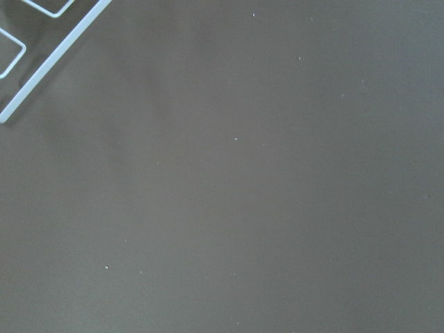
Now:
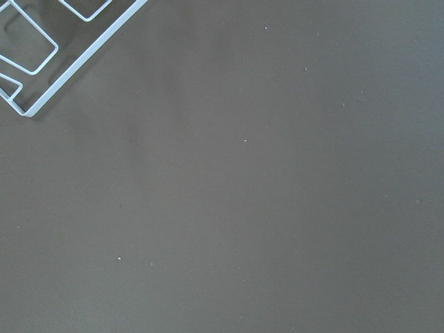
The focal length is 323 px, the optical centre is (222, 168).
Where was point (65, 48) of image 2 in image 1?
[34, 48]
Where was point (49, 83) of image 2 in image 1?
[20, 85]
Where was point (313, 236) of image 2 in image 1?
[311, 235]
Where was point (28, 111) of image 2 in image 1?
[0, 116]
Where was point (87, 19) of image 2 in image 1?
[54, 15]
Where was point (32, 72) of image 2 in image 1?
[0, 75]
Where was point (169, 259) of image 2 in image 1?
[159, 267]
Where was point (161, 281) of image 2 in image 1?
[152, 289]
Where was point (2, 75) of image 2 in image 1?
out of view
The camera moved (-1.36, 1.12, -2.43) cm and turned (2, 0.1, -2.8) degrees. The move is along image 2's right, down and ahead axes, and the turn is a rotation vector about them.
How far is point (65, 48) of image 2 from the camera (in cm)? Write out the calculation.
In image 1: (34, 48)
Lens distortion: small
Without the rotation = (34, 48) rotated by (-2, -0.1, 2.8) degrees = (41, 52)
Shift in x = 41 - 65 = -24 px
Pixels from centre = 41 - 222 = -181 px
Depth = (focal length * move right - pixels from centre * move ahead) / shift = (323 * (-1.36) - (-181) * (-2.43)) / (-24) = (-439.28 - 439.83) / (-24) = -879.11 / (-24) = 36.6 cm
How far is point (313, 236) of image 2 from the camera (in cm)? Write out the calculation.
In image 1: (311, 235)
Lens distortion: small
Without the rotation = (311, 235) rotated by (-2, -0.1, 2.8) degrees = (307, 251)
Shift in y = 251 - 236 = 15 px
Pixels from centre = 251 - 168 = 83 px
Depth = (focal length * move down - pixels from centre * move ahead) / shift = (323 * 1.12 - 83 * (-2.43)) / 15 = (361.76 - (-201.69)) / 15 = 563.45 / 15 = 37.6 cm
